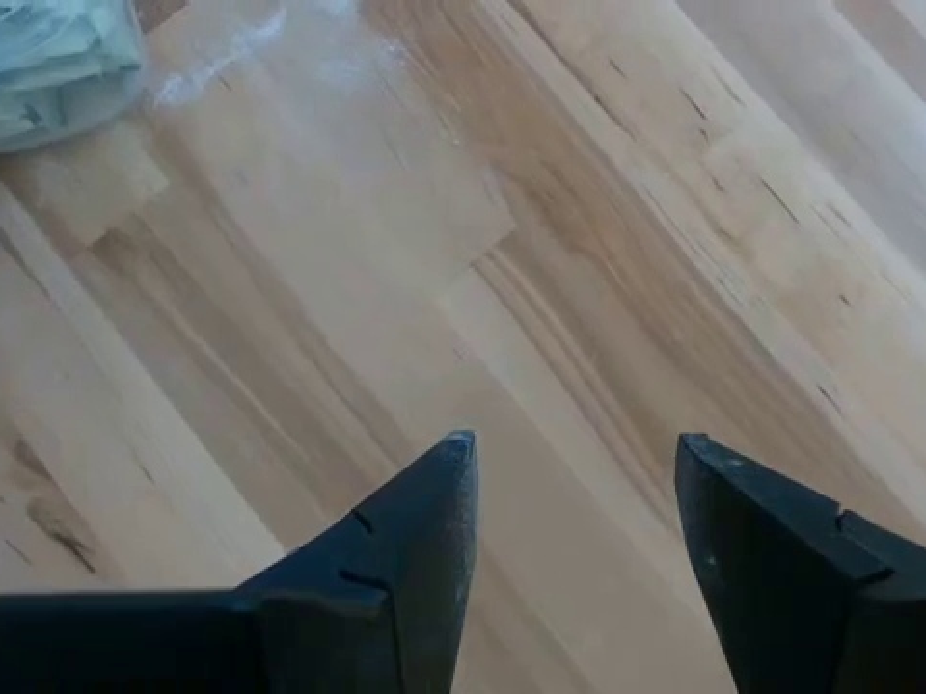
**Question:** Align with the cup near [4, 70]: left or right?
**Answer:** Left, I think.

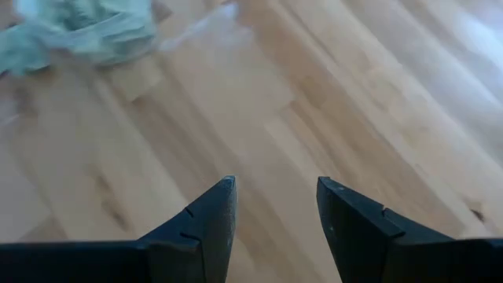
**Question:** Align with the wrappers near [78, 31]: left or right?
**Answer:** Left, I think.

